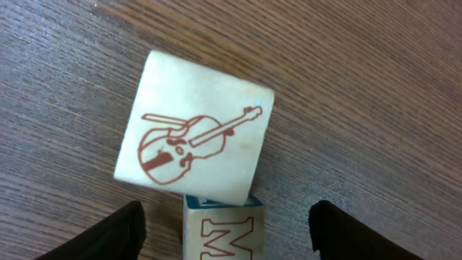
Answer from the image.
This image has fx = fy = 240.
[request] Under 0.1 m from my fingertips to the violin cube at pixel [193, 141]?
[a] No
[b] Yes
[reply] b
